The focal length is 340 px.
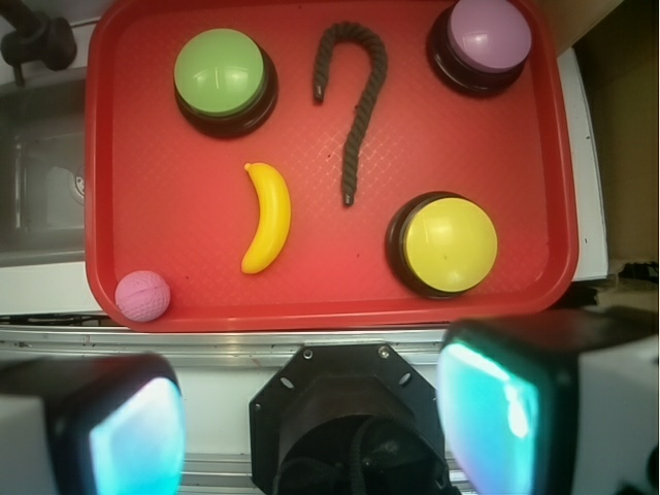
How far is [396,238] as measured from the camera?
264 mm

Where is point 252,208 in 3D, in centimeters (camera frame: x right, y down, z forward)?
(-5.1, -3.6, 28.2)

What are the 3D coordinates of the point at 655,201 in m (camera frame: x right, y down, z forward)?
(0.293, -0.044, 0.259)

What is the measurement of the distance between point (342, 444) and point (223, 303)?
0.14 metres

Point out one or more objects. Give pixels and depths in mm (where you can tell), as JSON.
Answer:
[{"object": "pink ball", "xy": [142, 295], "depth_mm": 252}, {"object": "banana", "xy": [266, 217], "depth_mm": 264}, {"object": "dark rope", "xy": [363, 114]}, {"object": "green button", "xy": [224, 75], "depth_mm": 251}, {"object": "yellow button", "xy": [449, 244], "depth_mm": 249}, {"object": "tray", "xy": [104, 155], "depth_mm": 275}]

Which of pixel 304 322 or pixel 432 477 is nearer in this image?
pixel 432 477

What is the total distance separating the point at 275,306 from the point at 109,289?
0.446ft

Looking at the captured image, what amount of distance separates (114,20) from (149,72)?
60mm

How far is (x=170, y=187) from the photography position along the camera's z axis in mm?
281

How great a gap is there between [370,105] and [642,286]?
0.29 metres

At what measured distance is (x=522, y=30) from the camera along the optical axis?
0.26 meters

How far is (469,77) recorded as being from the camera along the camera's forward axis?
10.94 inches

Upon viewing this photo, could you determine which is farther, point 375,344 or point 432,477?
point 375,344

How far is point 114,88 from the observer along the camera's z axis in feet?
0.93

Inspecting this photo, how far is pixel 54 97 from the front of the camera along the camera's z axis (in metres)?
0.28

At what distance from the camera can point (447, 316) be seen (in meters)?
0.27

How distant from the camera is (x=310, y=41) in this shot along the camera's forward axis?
28.9cm
